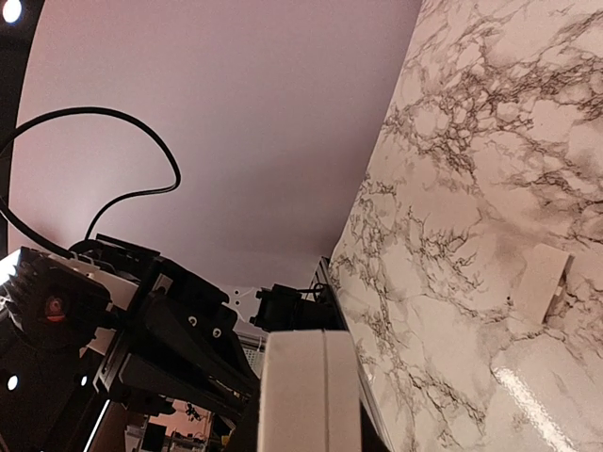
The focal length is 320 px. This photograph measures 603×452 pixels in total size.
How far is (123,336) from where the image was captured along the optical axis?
0.548 ft

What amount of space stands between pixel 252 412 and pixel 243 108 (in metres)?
0.687

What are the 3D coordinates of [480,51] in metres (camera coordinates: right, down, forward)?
(0.244, -0.225, 0.334)

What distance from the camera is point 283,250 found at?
784 millimetres

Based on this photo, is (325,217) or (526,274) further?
(325,217)

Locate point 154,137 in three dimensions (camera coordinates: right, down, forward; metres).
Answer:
(-0.320, -0.198, 0.678)

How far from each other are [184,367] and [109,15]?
0.808 m

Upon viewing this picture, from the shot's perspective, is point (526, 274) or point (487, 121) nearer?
point (526, 274)

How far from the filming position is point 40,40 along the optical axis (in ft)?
1.887

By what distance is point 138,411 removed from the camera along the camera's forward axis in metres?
0.170

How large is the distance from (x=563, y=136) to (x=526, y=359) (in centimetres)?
17.9

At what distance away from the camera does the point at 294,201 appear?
748 millimetres

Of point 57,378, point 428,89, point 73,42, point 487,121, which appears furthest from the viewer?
point 57,378

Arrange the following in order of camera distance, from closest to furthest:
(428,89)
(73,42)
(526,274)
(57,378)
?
1. (526,274)
2. (428,89)
3. (73,42)
4. (57,378)

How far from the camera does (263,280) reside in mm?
813

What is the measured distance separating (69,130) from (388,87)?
78.4 cm

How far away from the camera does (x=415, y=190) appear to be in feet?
1.438

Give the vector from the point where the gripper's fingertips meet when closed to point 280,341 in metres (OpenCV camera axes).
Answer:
(-0.005, -0.031, -0.040)

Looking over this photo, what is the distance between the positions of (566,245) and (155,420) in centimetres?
405.2

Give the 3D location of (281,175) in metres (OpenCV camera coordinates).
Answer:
(-0.029, -0.109, 0.728)

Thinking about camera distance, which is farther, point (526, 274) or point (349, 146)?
point (349, 146)

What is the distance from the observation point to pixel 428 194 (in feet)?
1.312

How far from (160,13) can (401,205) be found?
26.20 inches

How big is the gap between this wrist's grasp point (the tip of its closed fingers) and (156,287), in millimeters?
127

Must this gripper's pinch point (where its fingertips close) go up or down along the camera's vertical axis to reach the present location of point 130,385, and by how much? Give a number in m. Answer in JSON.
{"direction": "down", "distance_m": 0.038}

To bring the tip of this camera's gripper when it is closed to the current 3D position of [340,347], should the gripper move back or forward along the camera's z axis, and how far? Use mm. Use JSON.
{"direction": "back", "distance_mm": 41}

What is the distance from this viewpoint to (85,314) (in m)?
0.135
